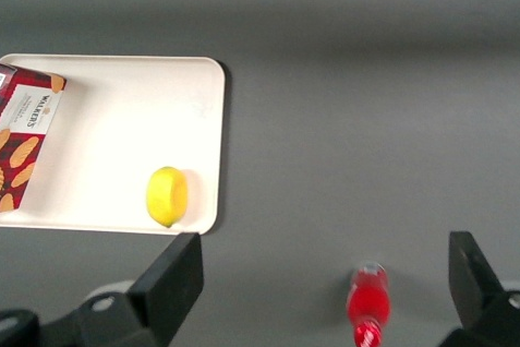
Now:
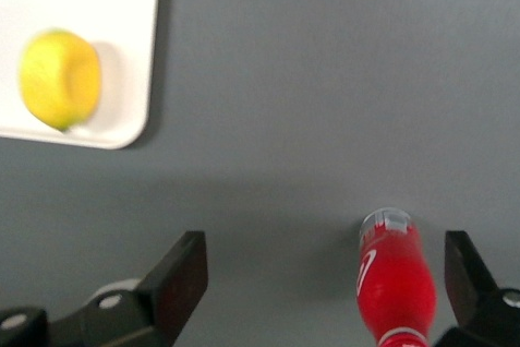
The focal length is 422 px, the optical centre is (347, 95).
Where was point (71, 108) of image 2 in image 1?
[174, 212]
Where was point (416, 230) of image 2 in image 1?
[384, 274]
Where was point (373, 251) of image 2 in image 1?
[355, 285]
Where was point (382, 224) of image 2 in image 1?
[362, 270]
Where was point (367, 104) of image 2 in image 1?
[349, 197]
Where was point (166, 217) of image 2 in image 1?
[229, 277]
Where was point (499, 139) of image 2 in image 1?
[431, 213]
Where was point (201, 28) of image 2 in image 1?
[247, 158]
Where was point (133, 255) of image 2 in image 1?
[209, 304]
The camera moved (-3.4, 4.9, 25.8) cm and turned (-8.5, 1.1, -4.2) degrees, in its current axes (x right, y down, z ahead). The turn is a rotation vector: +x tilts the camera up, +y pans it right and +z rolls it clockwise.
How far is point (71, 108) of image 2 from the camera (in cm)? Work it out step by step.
Same point in image 1: (174, 212)
Lens distortion: small
Without the rotation = (174, 212) rotated by (8.5, -1.1, 4.2) degrees = (164, 135)
Parallax in x = 164 - 71 = 93 px
Pixels from centre = 164 - 347 = -183 px
Depth = (focal length * move right - pixels from centre * move ahead) / parallax = (422 * (-3.4) - (-183) * 25.8) / 93 = (-1434.8 - (-4721.4)) / 93 = 3286.6 / 93 = 35.3 cm
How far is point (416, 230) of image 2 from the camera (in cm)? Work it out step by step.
Same point in image 1: (384, 274)
Lens distortion: small
Without the rotation = (384, 274) rotated by (8.5, -1.1, 4.2) degrees = (364, 206)
Parallax in x = 364 - 416 = -52 px
Pixels from centre = 364 - 347 = 17 px
Depth = (focal length * move right - pixels from centre * move ahead) / parallax = (422 * (-3.4) - 17 * 25.8) / (-52) = (-1434.8 - 438.6) / (-52) = -1873.4 / (-52) = 36.0 cm
